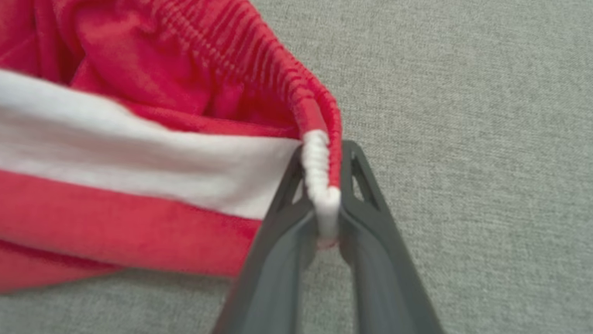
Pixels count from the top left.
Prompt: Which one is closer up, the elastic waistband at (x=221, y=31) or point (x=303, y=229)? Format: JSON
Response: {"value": "point (x=303, y=229)"}

